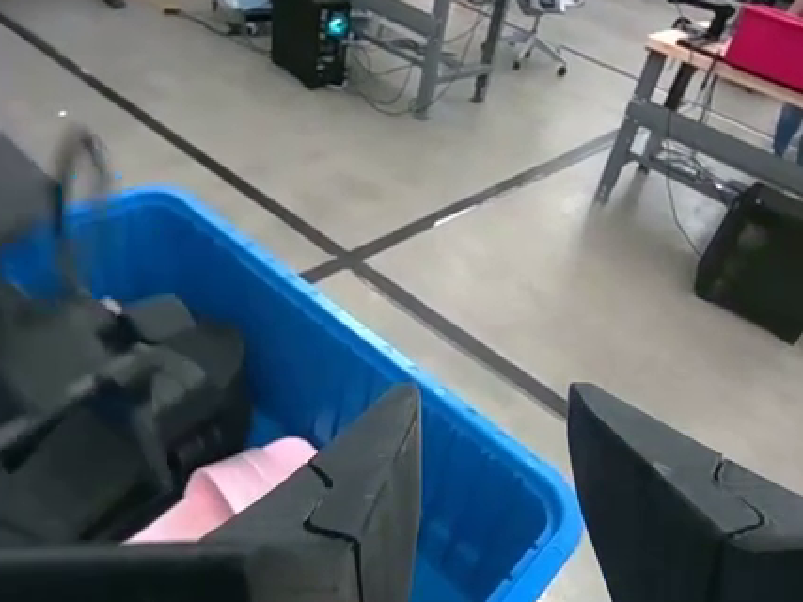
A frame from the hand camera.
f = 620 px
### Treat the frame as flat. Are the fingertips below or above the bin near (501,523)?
Above

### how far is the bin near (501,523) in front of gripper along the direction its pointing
322mm

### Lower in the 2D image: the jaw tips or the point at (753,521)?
The point at (753,521)

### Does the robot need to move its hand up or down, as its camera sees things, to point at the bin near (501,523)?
Down

